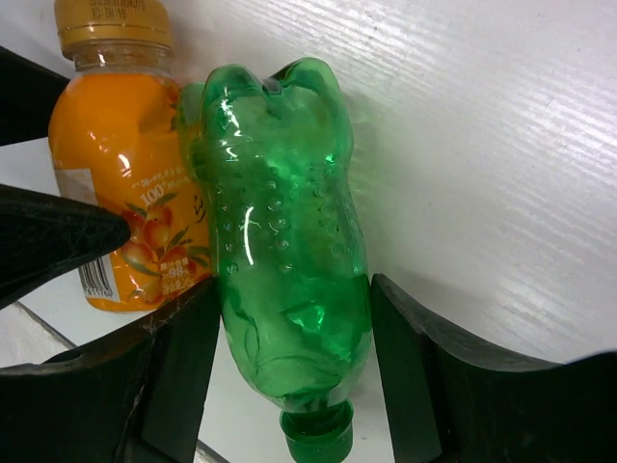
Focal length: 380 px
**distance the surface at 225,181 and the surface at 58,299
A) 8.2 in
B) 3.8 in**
A) 8.2 in

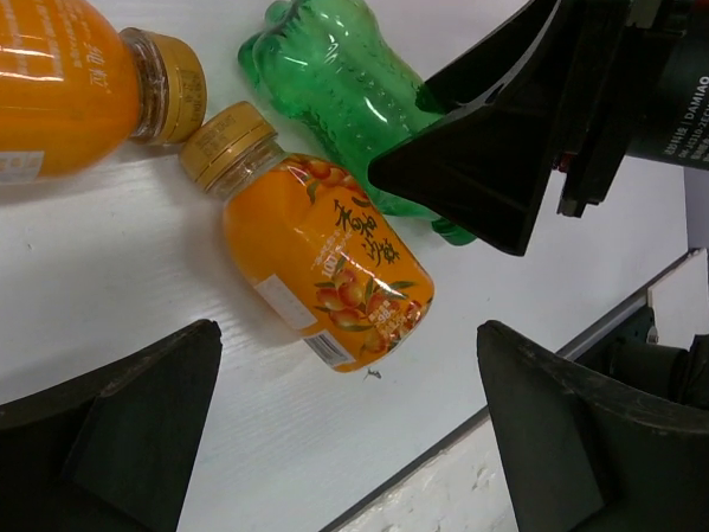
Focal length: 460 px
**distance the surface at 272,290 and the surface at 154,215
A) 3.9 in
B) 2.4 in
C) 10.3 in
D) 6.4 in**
B) 2.4 in

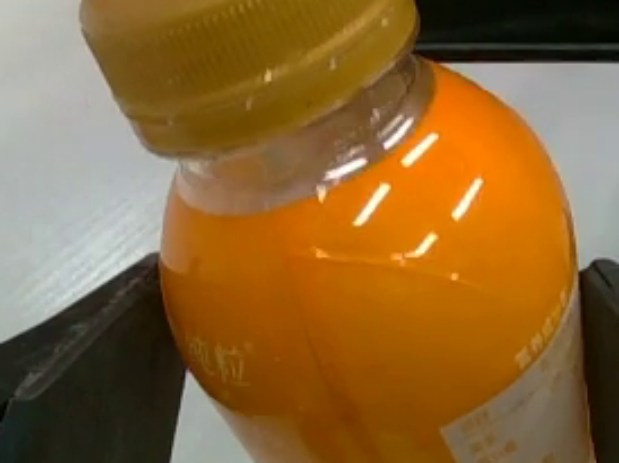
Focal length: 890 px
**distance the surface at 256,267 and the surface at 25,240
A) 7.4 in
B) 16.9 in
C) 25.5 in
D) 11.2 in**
D) 11.2 in

